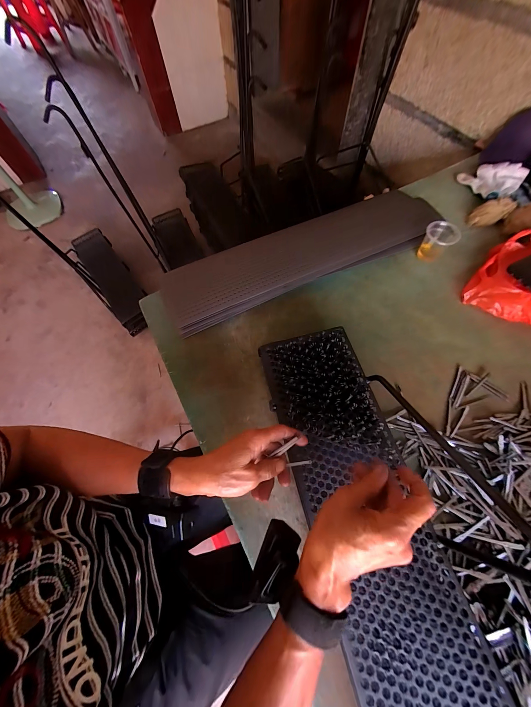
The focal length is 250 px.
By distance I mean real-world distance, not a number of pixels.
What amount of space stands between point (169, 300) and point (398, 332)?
0.46 meters

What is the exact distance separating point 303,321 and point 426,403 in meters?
0.26

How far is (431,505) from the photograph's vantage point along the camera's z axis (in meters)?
0.21

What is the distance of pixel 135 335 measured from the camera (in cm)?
110.9

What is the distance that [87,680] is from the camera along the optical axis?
194mm

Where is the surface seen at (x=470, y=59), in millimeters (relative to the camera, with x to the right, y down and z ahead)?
(599, -861, 738)

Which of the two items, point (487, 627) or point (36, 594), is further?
point (487, 627)

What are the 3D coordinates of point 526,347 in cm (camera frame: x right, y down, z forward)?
(48.2, -1.2, 46.6)

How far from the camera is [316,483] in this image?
0.33m

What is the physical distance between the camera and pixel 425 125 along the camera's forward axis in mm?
913

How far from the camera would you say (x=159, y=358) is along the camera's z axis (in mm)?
1095

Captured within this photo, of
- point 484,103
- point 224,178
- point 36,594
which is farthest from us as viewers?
point 224,178

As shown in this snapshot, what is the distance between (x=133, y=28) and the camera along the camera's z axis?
122.7cm

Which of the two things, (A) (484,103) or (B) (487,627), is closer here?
(B) (487,627)

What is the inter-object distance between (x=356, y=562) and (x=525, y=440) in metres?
0.37

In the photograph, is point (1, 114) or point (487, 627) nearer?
point (487, 627)

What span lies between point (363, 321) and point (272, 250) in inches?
9.34

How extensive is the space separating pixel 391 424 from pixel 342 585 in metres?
0.26

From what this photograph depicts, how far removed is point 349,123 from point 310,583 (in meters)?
1.65

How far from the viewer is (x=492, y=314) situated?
0.49 meters

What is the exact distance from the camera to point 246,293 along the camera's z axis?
488 millimetres

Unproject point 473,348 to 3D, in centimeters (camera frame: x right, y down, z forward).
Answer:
(39.2, -1.0, 47.5)

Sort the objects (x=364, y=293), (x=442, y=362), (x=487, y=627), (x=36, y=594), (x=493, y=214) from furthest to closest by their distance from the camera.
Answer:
(x=493, y=214)
(x=364, y=293)
(x=442, y=362)
(x=487, y=627)
(x=36, y=594)
